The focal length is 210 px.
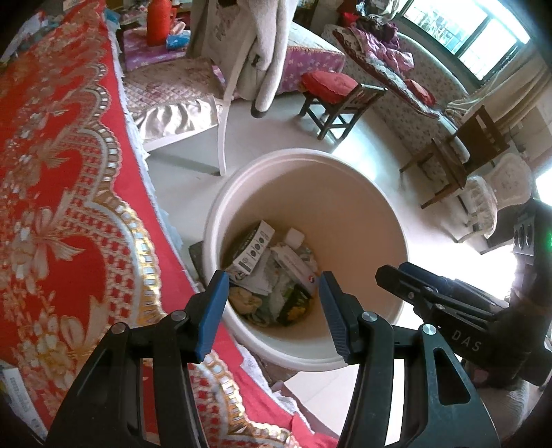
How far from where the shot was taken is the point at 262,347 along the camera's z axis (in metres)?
0.17

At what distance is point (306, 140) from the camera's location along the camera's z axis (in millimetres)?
1256

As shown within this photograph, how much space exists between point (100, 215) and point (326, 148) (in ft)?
4.45

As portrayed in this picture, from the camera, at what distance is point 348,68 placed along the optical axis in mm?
1613

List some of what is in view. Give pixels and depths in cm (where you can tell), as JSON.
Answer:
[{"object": "cream round trash bin", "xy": [362, 206], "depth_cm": 30.2}, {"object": "red patterned cloth", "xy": [62, 206]}, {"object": "red cushion", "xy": [338, 96], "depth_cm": 98.3}]

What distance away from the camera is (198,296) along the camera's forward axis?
0.299 feet

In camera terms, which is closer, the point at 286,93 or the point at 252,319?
the point at 252,319

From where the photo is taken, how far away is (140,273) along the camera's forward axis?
4.88 inches

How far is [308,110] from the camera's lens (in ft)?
4.14

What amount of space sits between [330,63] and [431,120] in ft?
3.21

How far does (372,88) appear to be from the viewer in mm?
873

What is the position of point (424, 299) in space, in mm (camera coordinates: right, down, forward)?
(97, 47, 104)

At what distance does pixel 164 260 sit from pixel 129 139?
5.68 inches

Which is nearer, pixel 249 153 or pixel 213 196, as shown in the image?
pixel 213 196

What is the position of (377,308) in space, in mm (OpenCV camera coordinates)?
(146, 116, 256)

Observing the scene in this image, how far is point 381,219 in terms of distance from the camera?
285 millimetres

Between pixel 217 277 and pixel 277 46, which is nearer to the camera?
pixel 217 277

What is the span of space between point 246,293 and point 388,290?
26.0 cm
